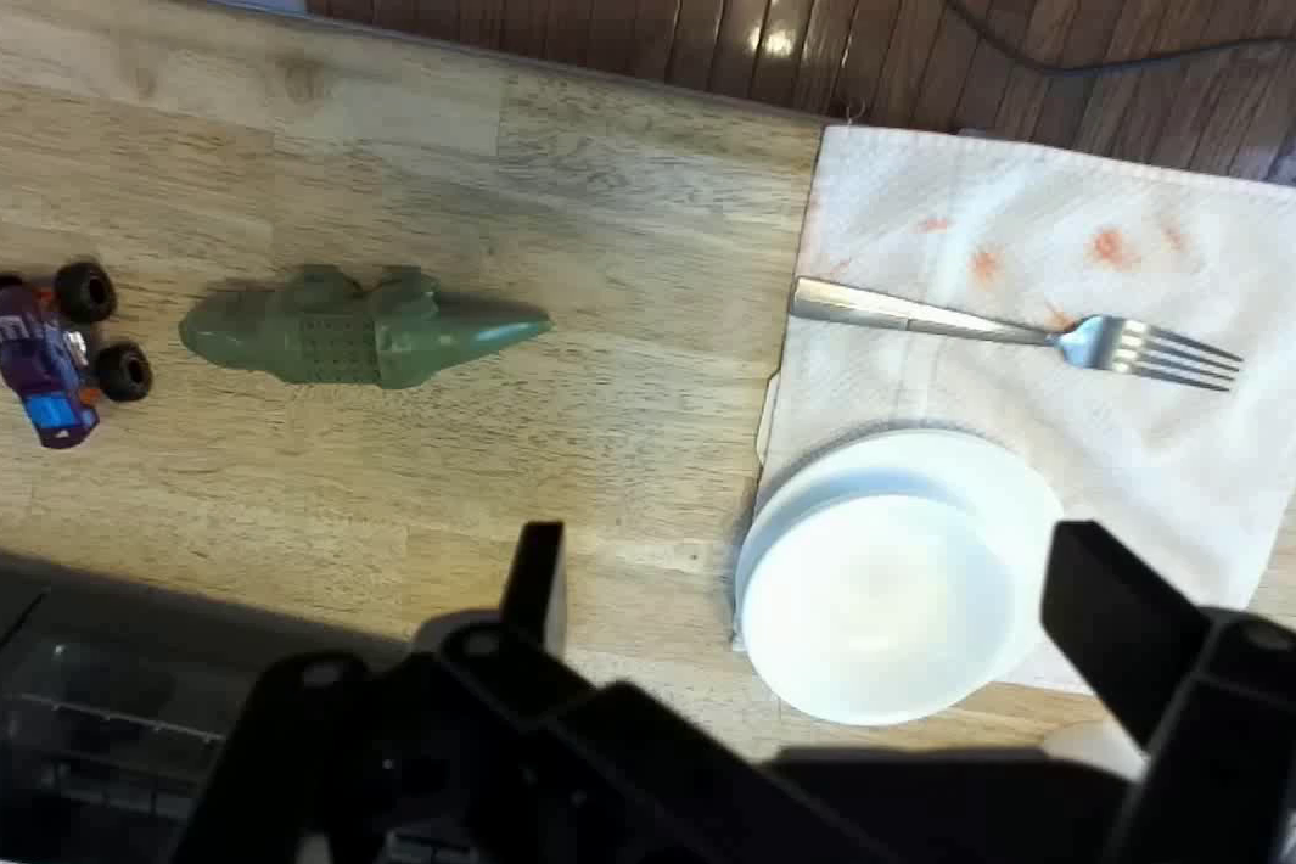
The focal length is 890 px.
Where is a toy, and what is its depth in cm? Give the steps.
Location: (319, 332)
Endpoints: (180, 324), (546, 330)
Apparent span = sqrt((546 - 180)**2 + (330 - 324)**2) = 366 px
Real span ~ 16.1 cm
Distance = focal length * real span / apparent span = 890 * 16.1 / 366 = 39.2 cm
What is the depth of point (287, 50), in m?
0.381
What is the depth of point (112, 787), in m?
0.422
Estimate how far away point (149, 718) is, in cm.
44.2
